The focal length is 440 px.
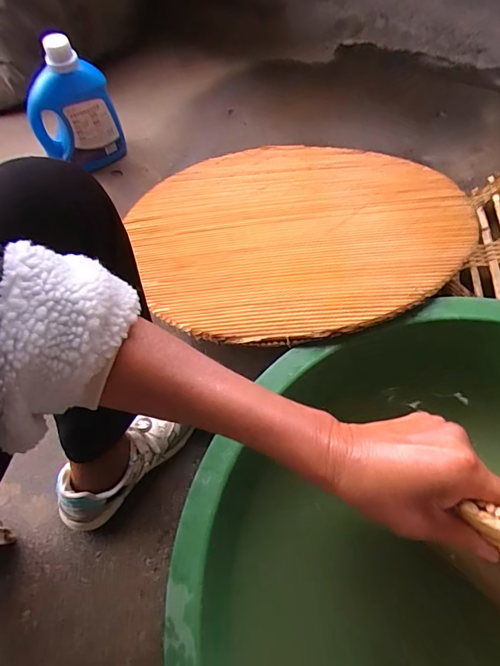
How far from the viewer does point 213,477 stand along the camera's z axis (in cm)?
52.0

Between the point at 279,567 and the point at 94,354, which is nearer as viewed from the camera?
the point at 94,354

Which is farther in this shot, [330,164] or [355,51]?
[355,51]

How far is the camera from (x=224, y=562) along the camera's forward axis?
687mm

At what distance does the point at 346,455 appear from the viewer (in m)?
0.275

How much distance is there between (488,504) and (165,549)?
0.531 meters

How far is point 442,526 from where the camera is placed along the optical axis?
0.268 m

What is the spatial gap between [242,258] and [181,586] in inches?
19.10

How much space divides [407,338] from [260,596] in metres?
0.451

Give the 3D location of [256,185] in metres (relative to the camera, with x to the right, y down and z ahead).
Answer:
(0.013, -0.306, 0.916)

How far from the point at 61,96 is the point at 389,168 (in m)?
0.715

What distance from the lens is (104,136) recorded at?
40.47 inches

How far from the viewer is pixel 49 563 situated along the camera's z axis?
25.38 inches

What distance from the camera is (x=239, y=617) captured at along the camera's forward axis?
67.0 cm

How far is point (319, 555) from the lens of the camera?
2.179 ft

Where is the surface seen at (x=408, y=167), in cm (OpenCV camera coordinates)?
(33.2, -34.6, 92.2)

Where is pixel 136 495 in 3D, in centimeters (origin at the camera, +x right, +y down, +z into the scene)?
(-18.0, 25.8, 69.7)

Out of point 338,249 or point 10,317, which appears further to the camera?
point 338,249

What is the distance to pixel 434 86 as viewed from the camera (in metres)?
1.164

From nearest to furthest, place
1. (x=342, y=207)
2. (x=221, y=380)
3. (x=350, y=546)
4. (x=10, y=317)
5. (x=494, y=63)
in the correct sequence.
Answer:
(x=10, y=317) < (x=221, y=380) < (x=350, y=546) < (x=342, y=207) < (x=494, y=63)

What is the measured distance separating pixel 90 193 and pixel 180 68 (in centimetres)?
130.0

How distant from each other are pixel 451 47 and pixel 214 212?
0.873 meters

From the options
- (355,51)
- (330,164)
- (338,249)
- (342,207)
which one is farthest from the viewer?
(355,51)
